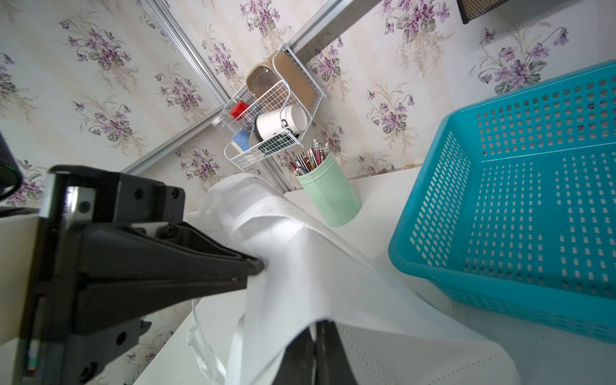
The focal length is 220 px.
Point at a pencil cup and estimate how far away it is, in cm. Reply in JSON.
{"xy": [326, 185], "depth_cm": 48.7}
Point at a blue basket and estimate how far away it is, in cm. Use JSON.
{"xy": [505, 230], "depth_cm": 30.6}
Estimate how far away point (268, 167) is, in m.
0.914
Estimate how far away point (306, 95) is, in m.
0.550
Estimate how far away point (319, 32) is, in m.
0.470
